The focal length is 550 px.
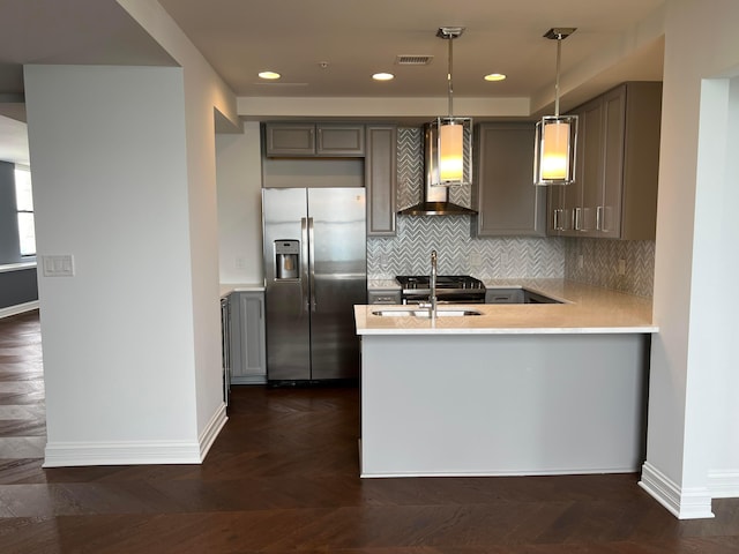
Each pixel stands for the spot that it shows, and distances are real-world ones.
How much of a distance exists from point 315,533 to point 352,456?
87 cm

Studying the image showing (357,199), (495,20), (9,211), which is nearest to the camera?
(495,20)

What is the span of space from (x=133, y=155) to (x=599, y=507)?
3.15 meters

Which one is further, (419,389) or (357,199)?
(357,199)

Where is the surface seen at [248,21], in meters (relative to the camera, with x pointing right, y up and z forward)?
(-0.65, 1.38, 2.97)

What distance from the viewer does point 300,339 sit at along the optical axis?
498cm

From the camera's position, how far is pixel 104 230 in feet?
10.4

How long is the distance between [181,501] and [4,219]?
28.6 ft

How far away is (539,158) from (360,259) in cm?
247

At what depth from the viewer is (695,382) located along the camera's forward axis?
265 cm

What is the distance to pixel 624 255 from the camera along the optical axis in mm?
4441

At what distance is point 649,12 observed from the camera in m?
2.87

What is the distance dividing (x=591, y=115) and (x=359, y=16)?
2.16m

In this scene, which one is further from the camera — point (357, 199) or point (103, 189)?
point (357, 199)

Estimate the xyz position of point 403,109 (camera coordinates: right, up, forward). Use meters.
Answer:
(0.30, 1.47, 4.81)

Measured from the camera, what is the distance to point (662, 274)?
9.32 feet

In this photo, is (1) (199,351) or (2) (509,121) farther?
(2) (509,121)

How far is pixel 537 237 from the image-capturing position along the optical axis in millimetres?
5316

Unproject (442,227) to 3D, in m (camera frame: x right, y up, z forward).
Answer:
(0.74, 0.49, 5.52)

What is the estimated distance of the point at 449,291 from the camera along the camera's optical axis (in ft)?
15.8

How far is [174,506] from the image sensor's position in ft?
9.25

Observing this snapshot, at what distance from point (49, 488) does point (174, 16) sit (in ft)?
8.63

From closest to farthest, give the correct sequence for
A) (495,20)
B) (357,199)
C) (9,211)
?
(495,20), (357,199), (9,211)
